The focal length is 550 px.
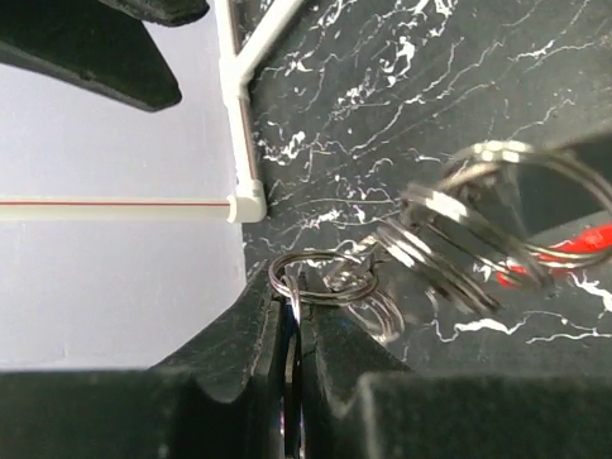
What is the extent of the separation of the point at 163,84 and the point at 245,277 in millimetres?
595

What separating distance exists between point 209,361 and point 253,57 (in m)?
0.64

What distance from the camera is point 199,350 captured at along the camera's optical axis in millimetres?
87

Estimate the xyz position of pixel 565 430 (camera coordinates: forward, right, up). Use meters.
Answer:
(0.032, 0.015, -0.012)

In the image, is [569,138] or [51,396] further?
[569,138]

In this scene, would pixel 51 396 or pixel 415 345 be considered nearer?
pixel 51 396

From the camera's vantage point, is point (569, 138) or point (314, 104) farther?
point (314, 104)

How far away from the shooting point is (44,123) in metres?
0.71

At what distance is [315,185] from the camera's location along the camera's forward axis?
58.4cm

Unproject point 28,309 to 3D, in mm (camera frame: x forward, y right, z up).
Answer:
(656, -334, -96)

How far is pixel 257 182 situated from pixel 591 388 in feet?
2.17

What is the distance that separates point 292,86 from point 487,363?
0.38 m

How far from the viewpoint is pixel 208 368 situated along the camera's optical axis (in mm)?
78

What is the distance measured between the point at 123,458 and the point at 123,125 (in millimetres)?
780

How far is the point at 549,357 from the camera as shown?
1.105 ft

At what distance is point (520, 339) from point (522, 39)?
0.19m

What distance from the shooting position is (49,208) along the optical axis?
60.6cm

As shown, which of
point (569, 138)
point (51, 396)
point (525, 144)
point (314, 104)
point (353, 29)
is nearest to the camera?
point (51, 396)

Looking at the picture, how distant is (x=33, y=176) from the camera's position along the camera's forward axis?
0.69m

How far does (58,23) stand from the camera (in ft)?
0.56

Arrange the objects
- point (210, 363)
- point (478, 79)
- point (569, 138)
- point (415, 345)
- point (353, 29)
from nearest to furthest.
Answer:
1. point (210, 363)
2. point (569, 138)
3. point (478, 79)
4. point (415, 345)
5. point (353, 29)

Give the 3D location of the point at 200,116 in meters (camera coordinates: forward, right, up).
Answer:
(0.810, -0.158, 0.169)

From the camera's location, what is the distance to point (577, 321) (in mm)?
320
